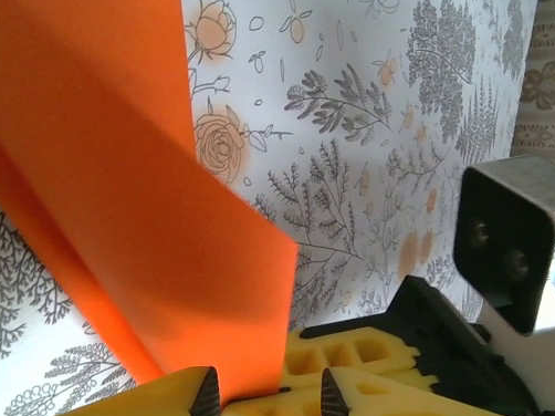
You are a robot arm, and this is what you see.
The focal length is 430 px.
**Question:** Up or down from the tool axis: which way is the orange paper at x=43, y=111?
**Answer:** up

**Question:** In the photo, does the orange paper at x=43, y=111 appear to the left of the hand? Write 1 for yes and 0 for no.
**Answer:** 1

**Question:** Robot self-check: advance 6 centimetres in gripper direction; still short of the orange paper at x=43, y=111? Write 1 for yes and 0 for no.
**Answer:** 0

